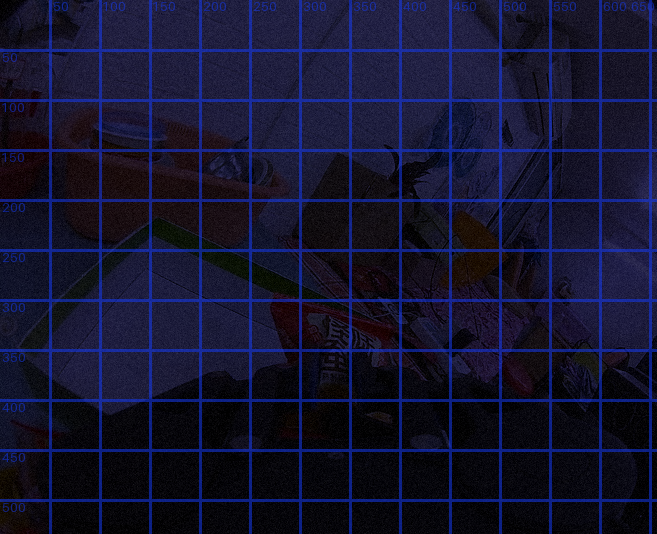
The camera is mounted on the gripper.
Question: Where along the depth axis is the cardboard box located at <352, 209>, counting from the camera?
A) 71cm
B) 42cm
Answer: A) 71cm

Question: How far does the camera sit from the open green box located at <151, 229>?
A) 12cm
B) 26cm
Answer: B) 26cm

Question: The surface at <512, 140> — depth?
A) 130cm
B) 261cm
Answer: A) 130cm

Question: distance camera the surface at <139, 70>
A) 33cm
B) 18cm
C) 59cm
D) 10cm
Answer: A) 33cm

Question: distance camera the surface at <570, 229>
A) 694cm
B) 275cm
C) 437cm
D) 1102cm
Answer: B) 275cm

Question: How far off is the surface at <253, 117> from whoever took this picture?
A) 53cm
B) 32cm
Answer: A) 53cm

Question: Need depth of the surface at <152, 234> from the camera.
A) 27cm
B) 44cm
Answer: A) 27cm

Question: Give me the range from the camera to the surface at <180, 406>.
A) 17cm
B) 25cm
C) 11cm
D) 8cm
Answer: D) 8cm

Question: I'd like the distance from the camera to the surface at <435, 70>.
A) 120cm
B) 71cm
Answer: B) 71cm

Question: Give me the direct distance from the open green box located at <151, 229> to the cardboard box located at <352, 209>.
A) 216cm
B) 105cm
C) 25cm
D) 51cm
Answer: D) 51cm

